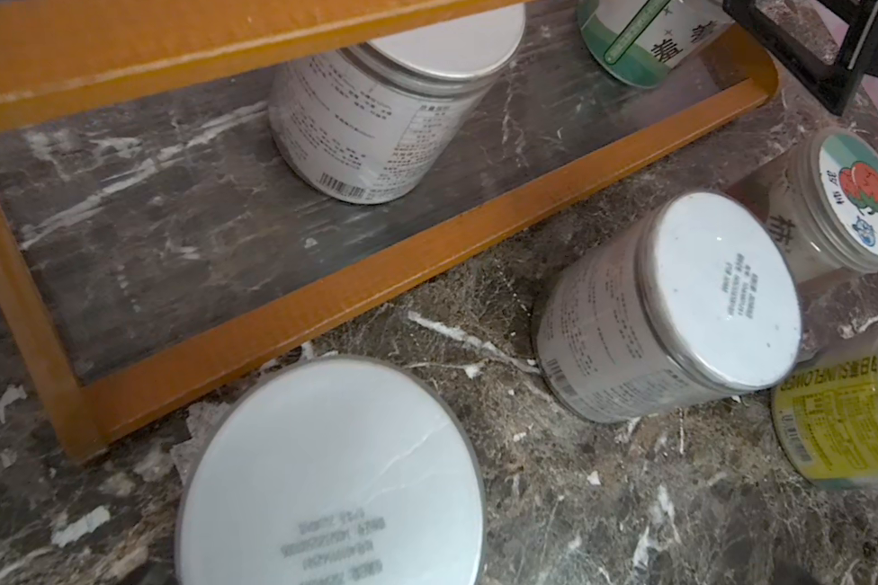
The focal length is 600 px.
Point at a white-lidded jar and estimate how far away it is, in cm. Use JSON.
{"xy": [669, 320], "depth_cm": 24.3}
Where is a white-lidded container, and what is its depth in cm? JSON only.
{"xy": [327, 530], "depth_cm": 16.2}
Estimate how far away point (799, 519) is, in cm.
36.5
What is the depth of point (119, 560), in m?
0.221
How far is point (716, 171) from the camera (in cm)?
44.3
